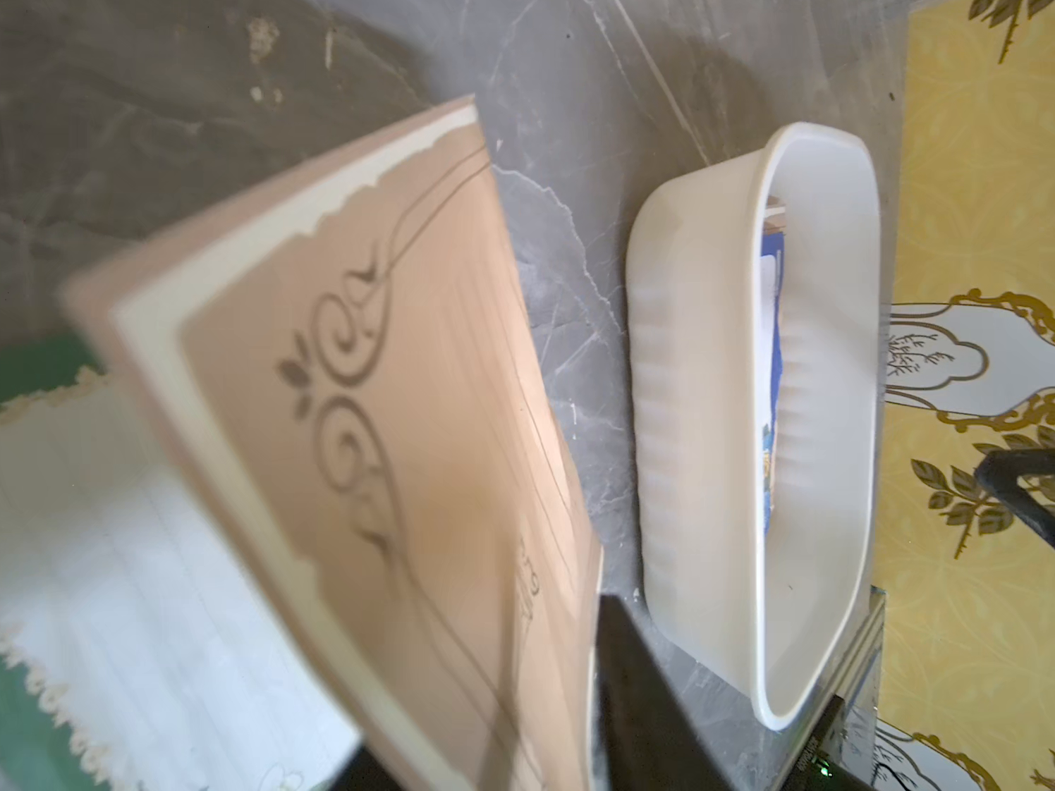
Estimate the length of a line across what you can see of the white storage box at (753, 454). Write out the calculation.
True size: about 20.5 cm
Endpoints: (752, 153), (755, 713)
Size in the image = sqrt((755 - 752)^2 + (713 - 153)^2) = 560 px
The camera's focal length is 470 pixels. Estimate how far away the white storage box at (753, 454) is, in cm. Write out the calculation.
Distance from the camera = focal length * true size / size in the image = 470 * 20.5 / 560 = 17.2 cm
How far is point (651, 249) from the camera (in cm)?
20.4
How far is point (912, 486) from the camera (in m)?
0.622
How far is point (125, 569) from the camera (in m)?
0.102
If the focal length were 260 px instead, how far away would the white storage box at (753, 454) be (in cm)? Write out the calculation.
Distance from the camera = focal length * true size / size in the image = 260 * 20.5 / 560 = 9.5 cm
